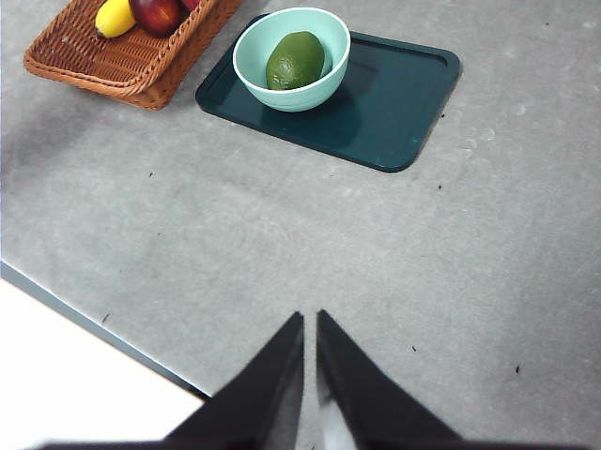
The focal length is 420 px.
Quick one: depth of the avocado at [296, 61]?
42.0cm

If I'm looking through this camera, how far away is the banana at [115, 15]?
53.3cm

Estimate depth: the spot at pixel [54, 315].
40.0cm

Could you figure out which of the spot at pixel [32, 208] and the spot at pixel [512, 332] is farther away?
the spot at pixel [32, 208]

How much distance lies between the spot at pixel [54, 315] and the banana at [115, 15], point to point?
37.3cm

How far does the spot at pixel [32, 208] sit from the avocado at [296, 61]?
32.6cm

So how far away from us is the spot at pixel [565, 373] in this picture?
30.9cm

